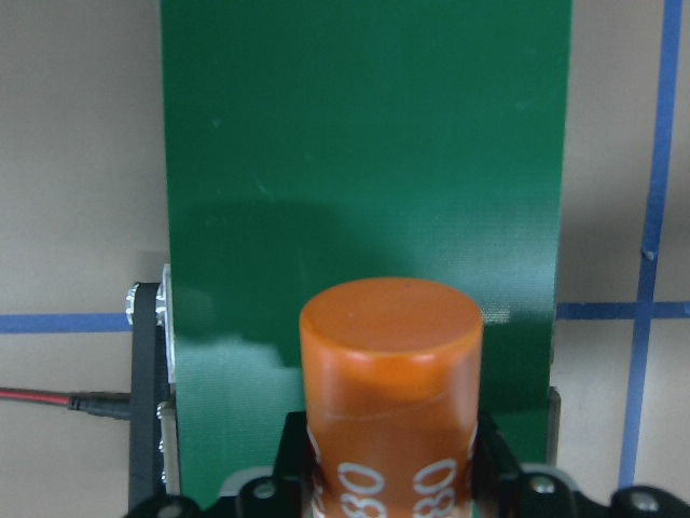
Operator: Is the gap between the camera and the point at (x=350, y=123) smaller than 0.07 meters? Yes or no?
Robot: No
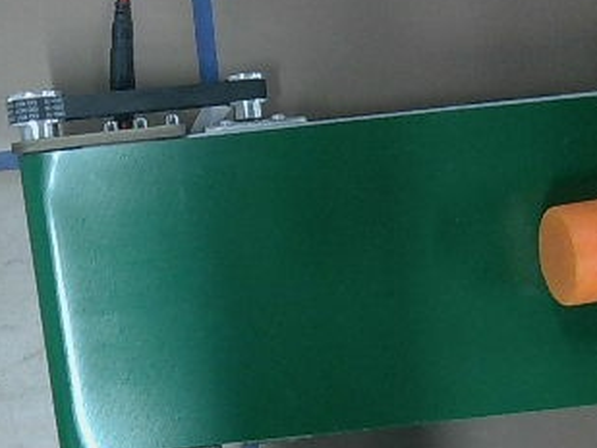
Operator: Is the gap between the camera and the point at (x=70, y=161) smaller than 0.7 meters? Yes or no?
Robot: Yes
